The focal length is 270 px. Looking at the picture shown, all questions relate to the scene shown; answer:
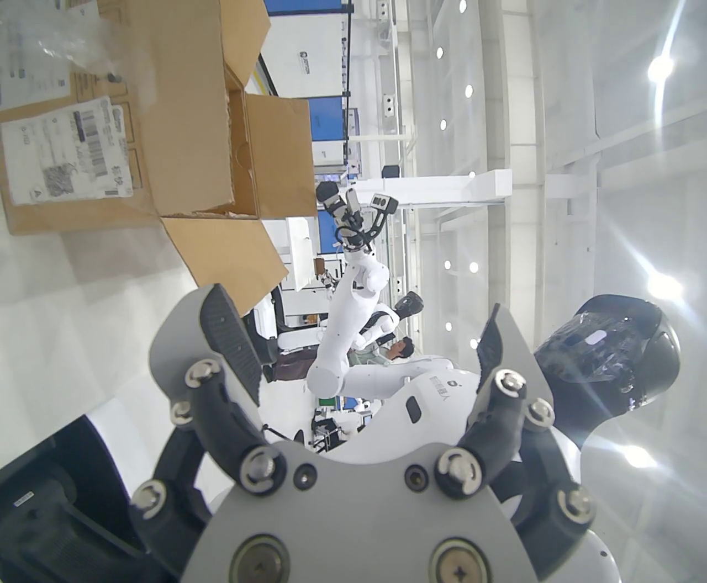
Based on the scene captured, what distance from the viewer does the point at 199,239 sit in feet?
0.923

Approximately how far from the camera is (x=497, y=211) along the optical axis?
531.2cm

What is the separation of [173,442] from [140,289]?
1.468 ft

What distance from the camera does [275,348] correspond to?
209.0cm

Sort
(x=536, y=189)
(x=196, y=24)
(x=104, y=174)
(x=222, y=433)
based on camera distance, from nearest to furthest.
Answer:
(x=222, y=433)
(x=196, y=24)
(x=104, y=174)
(x=536, y=189)

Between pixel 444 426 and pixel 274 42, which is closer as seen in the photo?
pixel 444 426

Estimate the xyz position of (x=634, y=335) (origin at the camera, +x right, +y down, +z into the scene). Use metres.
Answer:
(0.429, 0.070, 0.387)

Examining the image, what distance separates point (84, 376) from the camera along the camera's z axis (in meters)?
0.303

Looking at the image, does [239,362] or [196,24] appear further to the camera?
[196,24]

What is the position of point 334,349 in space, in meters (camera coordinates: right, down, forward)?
(-0.073, 0.161, 0.732)

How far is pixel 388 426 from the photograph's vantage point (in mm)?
456

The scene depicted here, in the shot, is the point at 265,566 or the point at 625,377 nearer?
the point at 265,566

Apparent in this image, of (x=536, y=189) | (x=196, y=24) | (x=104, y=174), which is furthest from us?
(x=536, y=189)

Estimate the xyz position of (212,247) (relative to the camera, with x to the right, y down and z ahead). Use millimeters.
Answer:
(-173, -51, 301)

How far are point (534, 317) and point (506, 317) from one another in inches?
239.32

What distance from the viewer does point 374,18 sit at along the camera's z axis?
16.798 ft

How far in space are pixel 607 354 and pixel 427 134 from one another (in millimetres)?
6755

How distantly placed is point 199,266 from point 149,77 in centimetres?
15.8

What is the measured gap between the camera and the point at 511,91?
14.067 ft

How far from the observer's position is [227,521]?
0.162ft

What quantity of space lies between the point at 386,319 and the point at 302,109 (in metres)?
1.630

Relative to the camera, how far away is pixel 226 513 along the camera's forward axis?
5.1cm

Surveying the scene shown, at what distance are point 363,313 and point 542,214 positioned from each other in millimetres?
5477
